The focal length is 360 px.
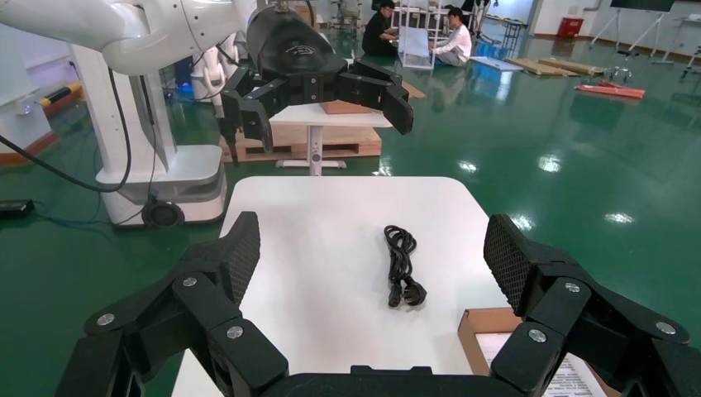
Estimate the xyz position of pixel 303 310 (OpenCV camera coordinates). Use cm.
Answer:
(-7.7, 17.0, 56.7)

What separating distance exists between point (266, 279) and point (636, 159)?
10.232 ft

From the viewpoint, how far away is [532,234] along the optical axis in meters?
1.967

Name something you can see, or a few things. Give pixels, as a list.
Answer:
- power cord [401, 265]

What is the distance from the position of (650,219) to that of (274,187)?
2.282 metres

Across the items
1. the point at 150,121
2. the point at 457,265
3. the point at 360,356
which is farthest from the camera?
the point at 150,121

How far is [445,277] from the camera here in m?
0.622

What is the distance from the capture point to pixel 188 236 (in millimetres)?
1838

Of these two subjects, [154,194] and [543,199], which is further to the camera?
[543,199]

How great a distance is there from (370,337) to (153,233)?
169.9 cm

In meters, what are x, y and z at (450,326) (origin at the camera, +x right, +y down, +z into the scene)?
(0.148, 0.187, 0.542)

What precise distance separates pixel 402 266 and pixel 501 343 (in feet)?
0.631

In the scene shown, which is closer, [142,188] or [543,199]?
[142,188]

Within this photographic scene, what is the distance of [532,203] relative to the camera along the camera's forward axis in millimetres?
2203

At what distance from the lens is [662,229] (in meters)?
2.007

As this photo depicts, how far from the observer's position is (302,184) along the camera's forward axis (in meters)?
0.876

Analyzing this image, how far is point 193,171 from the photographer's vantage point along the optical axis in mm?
1805

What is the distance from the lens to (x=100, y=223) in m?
1.918
